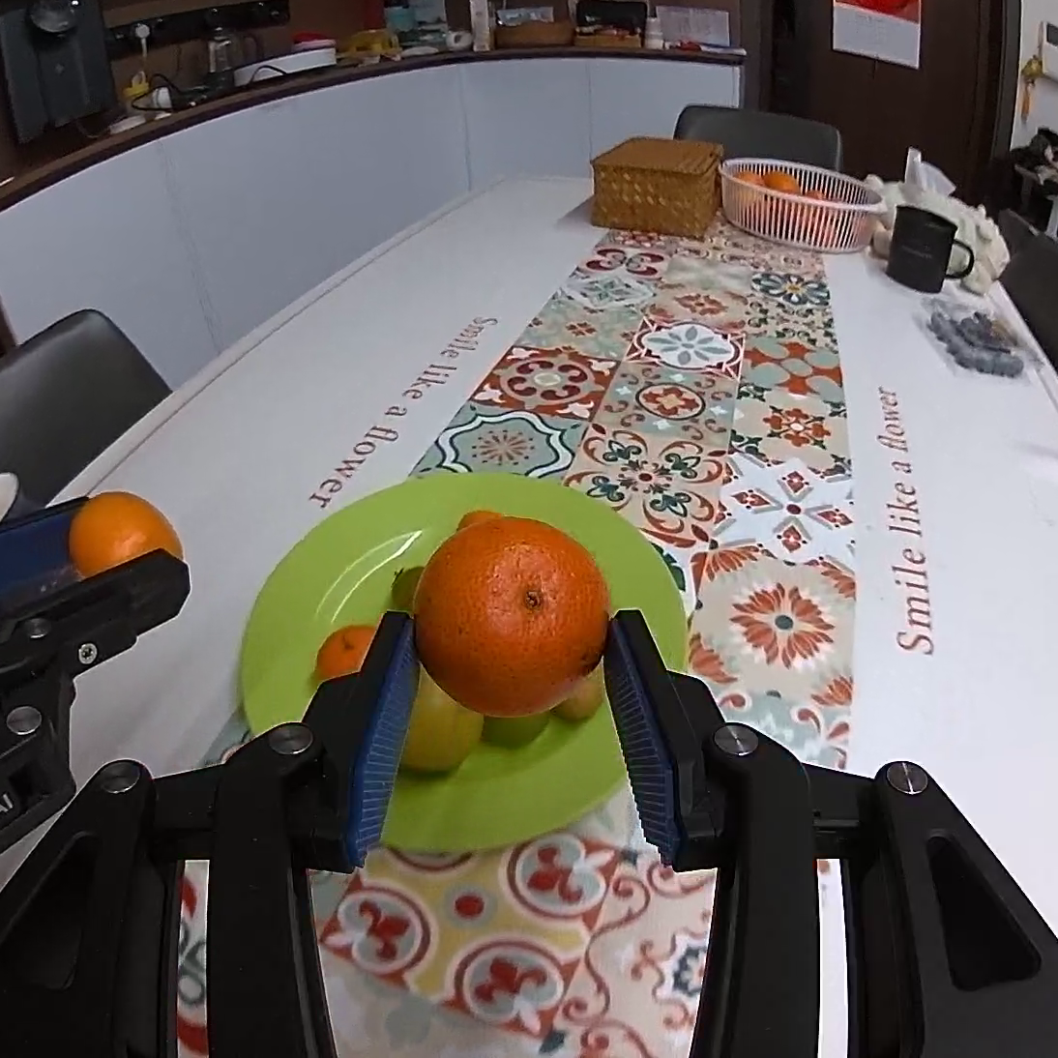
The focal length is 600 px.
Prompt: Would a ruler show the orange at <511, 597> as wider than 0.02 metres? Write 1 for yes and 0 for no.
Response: 1

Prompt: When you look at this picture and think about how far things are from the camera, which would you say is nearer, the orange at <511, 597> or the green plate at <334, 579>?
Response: the orange

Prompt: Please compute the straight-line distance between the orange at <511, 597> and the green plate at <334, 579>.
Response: 0.229 metres

